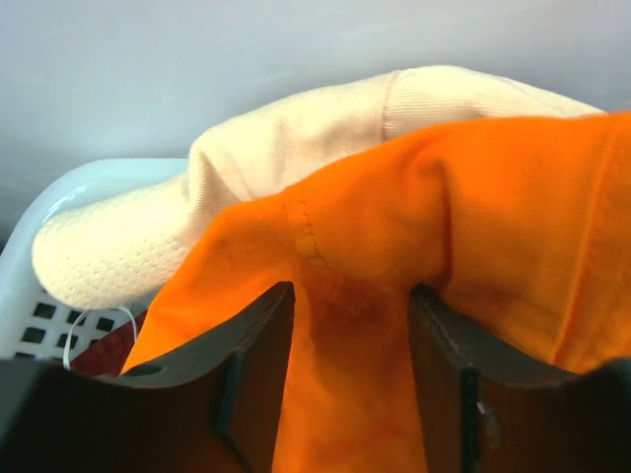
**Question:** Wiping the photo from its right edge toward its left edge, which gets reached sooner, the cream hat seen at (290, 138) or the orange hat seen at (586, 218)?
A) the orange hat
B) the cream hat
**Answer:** A)

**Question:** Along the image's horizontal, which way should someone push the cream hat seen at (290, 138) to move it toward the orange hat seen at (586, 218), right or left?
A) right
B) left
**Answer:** A)

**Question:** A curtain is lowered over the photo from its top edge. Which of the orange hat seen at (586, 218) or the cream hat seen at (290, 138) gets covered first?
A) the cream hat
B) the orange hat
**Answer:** A)

